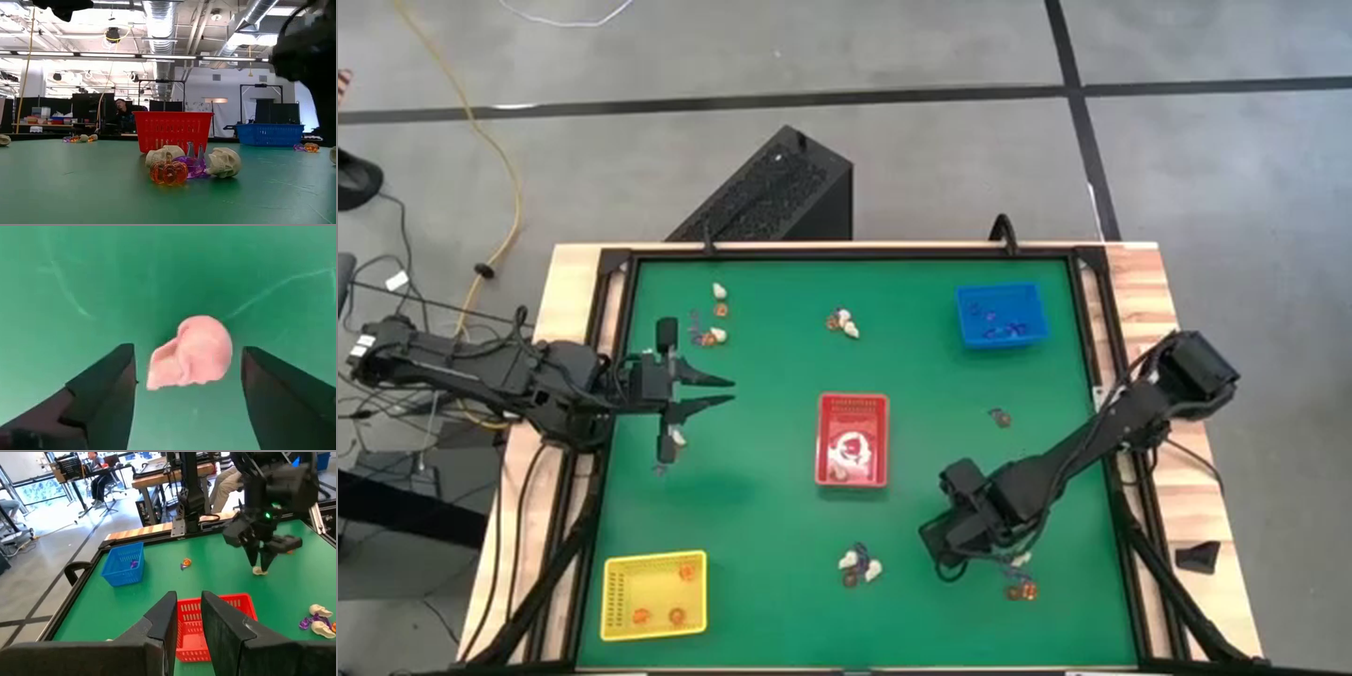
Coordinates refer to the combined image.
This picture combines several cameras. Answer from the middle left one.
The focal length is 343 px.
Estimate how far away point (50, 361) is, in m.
0.138
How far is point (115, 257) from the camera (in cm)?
12.4
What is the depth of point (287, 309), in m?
0.123
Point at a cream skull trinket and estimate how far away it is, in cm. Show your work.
Pixel: (188, 355)
Edge pixels: (184, 321), (192, 383)
Apparent size = √((192 - 184)² + (383 - 321)²) = 63 px
Physical size ≈ 2.2 cm
Depth = focal length · physical size / apparent size = 343 · 2.2 / 63 = 12.0 cm
